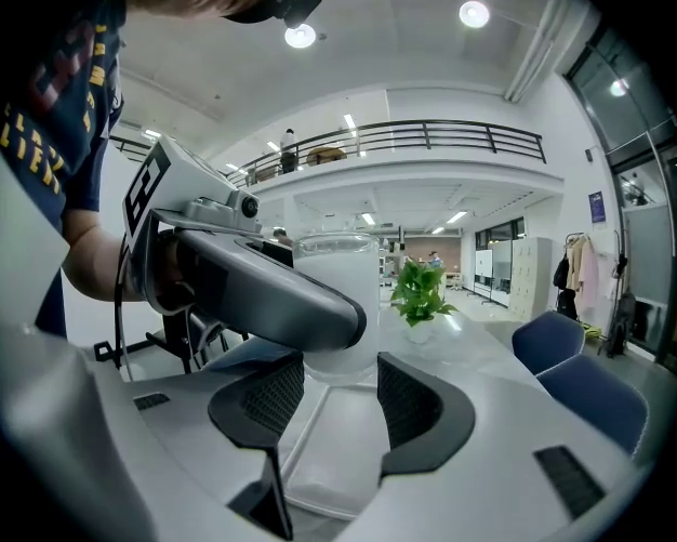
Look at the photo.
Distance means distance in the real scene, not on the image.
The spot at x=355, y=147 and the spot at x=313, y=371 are twelve feet apart.
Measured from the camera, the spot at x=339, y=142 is nine feet away.
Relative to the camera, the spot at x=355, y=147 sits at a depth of nine feet.
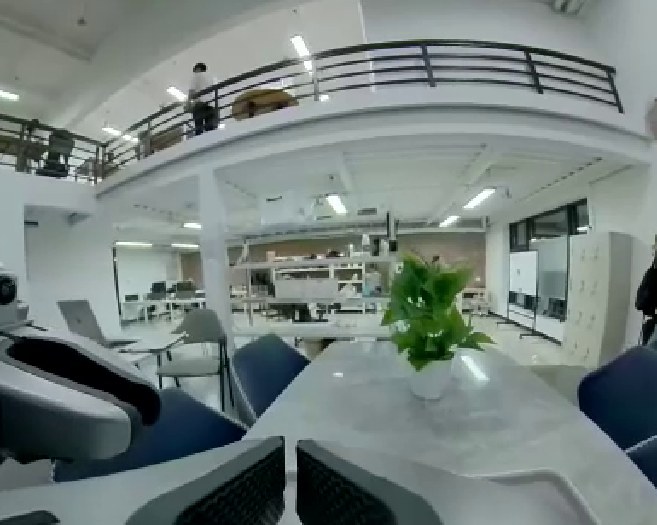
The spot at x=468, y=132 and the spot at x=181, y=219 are fifteen feet apart.
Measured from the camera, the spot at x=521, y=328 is seventeen feet away.
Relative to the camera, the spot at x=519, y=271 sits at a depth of seventeen feet.
